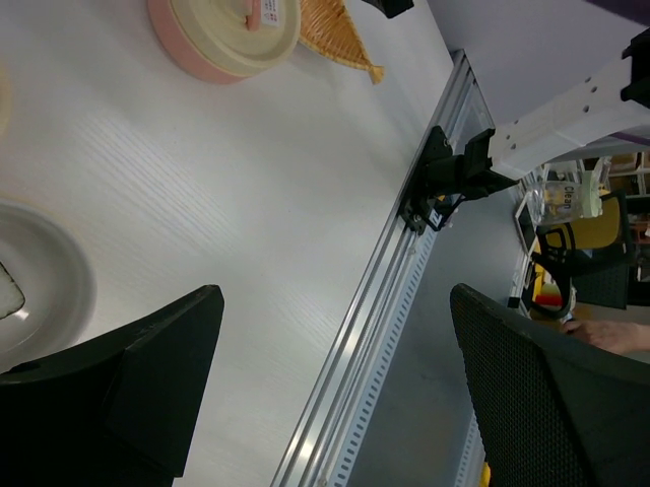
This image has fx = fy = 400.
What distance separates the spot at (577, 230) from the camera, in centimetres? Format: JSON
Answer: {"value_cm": 214}
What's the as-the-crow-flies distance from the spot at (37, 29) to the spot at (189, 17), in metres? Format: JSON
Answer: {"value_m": 0.10}
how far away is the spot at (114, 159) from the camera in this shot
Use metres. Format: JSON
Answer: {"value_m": 0.31}
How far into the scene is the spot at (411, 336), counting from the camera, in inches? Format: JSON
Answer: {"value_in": 25}
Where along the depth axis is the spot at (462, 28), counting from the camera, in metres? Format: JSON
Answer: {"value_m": 0.75}
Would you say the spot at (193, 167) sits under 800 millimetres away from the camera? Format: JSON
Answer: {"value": true}
